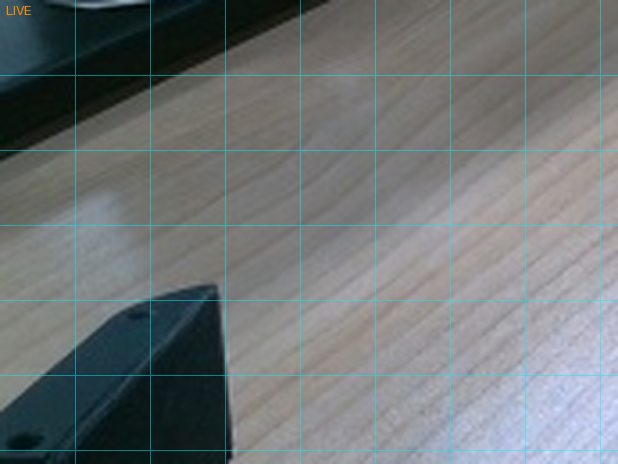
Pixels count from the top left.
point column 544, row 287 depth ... 166 millimeters.
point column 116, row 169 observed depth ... 222 millimeters.
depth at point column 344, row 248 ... 186 millimeters.
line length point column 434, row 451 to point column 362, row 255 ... 55 millimeters.
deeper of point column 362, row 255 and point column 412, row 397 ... Point column 362, row 255.
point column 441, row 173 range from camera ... 198 millimeters.
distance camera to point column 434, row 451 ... 144 millimeters.
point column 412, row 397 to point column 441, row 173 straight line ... 68 millimeters.
